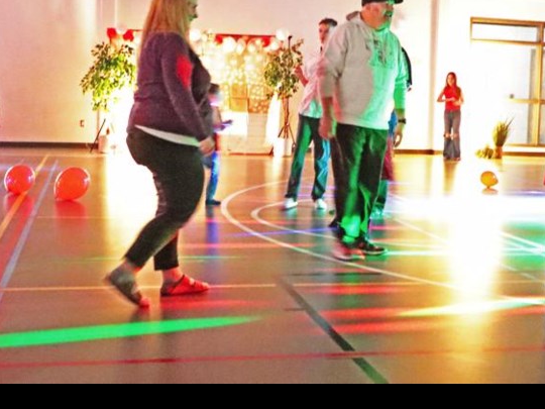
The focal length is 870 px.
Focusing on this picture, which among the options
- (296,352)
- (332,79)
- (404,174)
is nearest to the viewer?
(296,352)

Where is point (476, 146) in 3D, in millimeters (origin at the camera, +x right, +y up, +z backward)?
(4850, 1366, -20574)

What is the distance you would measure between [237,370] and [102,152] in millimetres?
14419

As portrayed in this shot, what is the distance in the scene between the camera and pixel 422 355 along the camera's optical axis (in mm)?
3744

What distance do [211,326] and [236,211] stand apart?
443cm

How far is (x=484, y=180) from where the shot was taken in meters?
11.5

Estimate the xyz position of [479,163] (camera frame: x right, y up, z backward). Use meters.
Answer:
(4.23, 0.84, -17.68)

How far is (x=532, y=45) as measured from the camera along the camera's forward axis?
20.9 m

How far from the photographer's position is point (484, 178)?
11550 millimetres

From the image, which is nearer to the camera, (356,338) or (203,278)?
(356,338)

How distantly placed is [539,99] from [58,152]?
11.6 m

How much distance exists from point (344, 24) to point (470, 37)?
15377mm

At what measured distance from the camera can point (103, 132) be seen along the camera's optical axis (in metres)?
18.6

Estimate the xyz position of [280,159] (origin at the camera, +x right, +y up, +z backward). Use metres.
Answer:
(0.15, 0.90, -17.23)

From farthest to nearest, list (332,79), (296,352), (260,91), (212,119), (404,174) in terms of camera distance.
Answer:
(260,91) > (404,174) > (332,79) > (212,119) > (296,352)

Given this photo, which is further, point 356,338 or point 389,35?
point 389,35

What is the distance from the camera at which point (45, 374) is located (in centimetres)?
339

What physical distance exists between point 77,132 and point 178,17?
15229mm

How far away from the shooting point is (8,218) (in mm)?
7748

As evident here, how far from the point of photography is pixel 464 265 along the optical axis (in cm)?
598

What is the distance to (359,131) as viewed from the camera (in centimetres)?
590

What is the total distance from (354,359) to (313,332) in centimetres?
46

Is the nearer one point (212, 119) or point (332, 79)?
point (212, 119)
